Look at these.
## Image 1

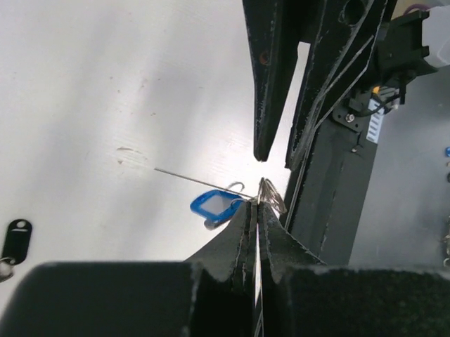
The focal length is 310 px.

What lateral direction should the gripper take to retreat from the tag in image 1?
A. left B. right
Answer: B
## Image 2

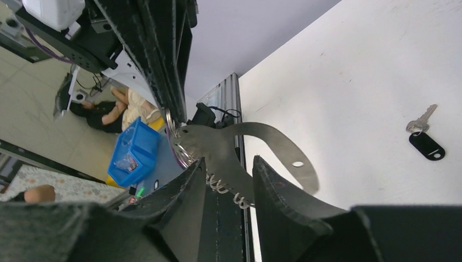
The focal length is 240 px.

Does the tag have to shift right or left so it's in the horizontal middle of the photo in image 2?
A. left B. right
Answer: A
